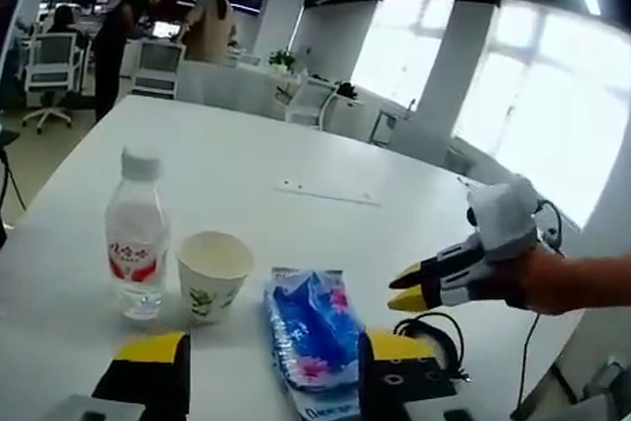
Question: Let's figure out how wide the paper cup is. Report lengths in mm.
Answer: 66

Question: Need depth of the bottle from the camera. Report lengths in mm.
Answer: 203

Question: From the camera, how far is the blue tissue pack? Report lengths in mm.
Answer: 290

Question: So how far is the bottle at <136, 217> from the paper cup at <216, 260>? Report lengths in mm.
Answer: 109

